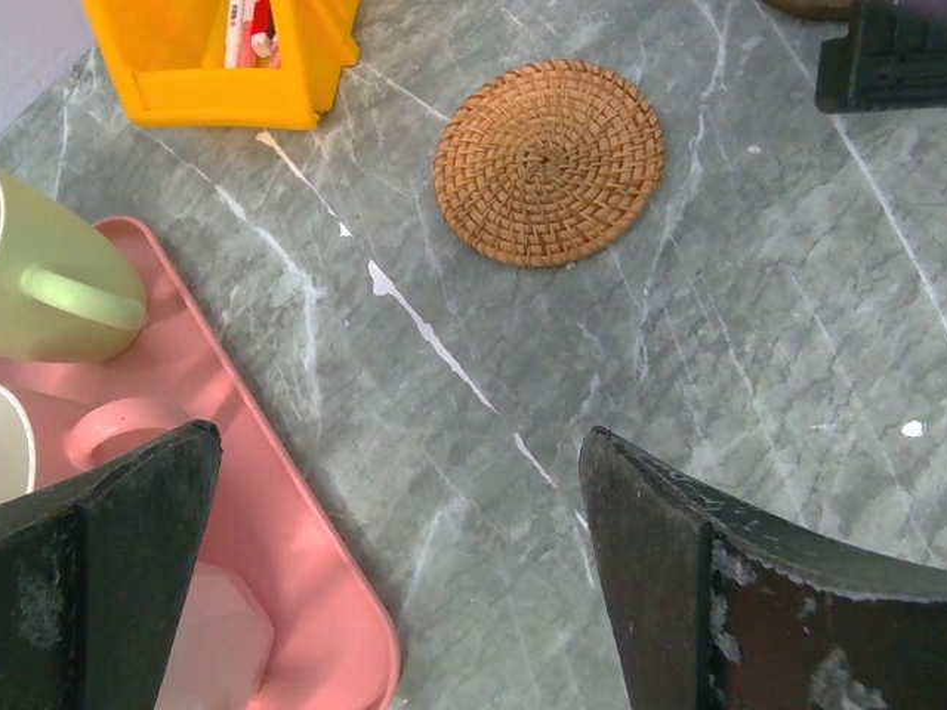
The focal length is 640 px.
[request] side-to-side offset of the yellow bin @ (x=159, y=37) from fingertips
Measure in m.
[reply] 0.14 m to the left
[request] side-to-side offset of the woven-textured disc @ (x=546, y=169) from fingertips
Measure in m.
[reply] 0.06 m to the right
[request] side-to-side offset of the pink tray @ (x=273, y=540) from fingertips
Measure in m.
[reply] 0.06 m to the left
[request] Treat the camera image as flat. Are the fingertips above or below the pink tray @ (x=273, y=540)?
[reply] above
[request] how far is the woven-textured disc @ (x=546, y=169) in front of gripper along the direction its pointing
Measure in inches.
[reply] 7 in
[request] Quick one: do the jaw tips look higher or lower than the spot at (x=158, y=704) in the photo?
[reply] higher
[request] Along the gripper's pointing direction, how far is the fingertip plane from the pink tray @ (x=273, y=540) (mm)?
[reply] 41 mm
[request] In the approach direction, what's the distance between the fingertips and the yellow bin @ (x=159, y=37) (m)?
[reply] 0.28 m
